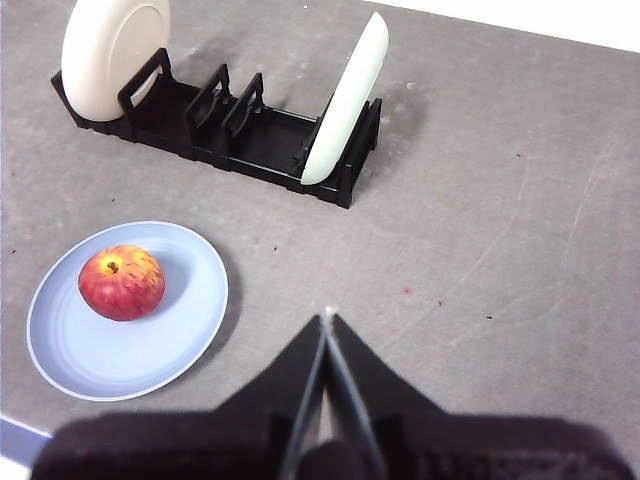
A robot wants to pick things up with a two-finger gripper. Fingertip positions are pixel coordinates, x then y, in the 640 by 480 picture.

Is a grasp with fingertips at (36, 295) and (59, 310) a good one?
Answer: Yes

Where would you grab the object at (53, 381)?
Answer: [[25, 292], [70, 319]]

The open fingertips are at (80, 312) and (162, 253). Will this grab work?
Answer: Yes

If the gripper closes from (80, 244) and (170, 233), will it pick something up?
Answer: No

